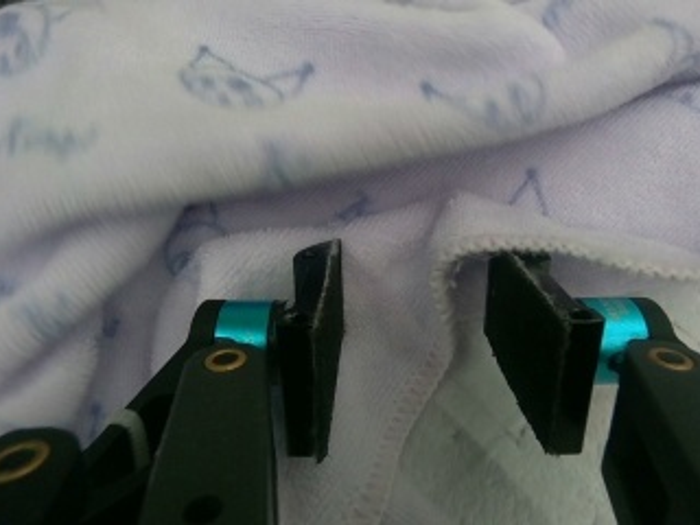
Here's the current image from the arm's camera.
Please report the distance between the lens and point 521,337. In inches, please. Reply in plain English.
From where the picture was taken, point 521,337 is about 3.5 inches away.
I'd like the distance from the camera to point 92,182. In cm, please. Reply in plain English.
Point 92,182 sits 9.5 centimeters from the camera.
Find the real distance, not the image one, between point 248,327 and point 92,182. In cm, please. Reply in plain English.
Straight-line distance, point 248,327 to point 92,182: 4.4 centimeters.
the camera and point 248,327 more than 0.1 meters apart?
no
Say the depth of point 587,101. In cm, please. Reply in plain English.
Point 587,101 lies at roughly 10.3 centimeters from the camera.
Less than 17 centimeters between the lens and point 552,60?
yes
